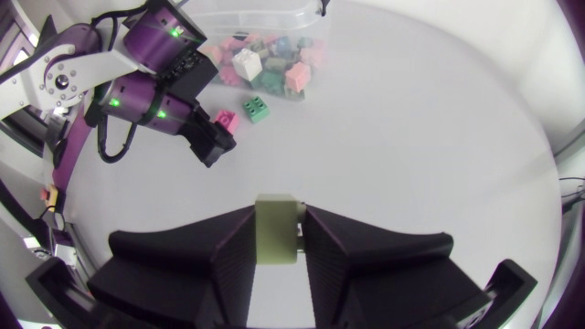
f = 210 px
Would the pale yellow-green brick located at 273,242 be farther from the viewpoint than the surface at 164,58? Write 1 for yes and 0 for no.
0
